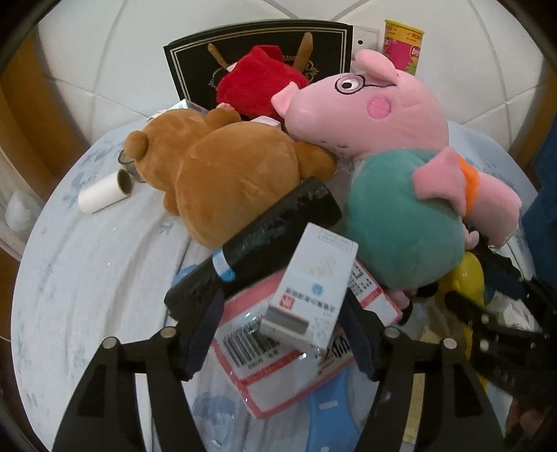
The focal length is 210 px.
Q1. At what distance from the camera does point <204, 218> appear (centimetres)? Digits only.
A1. 15.6

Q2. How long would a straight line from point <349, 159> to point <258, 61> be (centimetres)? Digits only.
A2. 17.8

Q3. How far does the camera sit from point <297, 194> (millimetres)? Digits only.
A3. 129

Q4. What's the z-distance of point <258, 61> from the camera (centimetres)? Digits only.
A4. 19.3

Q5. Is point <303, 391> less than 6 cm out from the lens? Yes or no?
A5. no

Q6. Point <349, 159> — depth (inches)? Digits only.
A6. 5.6

